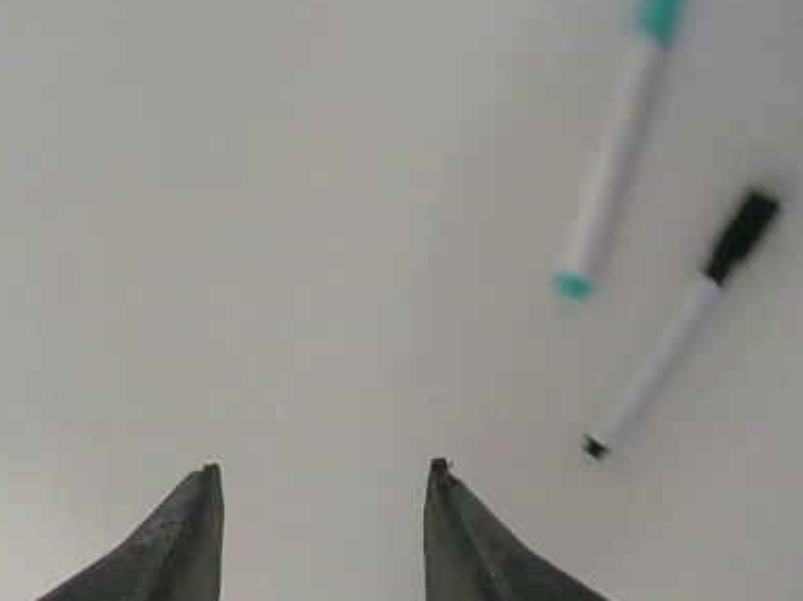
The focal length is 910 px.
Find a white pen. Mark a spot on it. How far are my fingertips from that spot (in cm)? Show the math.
Where the fingertips would meet: at (324, 490), depth ≈ 14.9 cm
White pen: at (736, 239), depth ≈ 30.5 cm
Ahead = object depth - fingertip depth = 30.5 - 14.9 = 15.6 cm
Right of the fingertips ≈ 13.8 cm
Down from the fingertips ≈ -6.7 cm
Distance = √(ahead² + right² + down²) = √(15.6² + 13.8² + (-6.7)²) = 21.9 cm
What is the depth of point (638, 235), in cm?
31.7
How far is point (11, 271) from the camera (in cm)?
37.0
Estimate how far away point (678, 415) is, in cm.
31.2
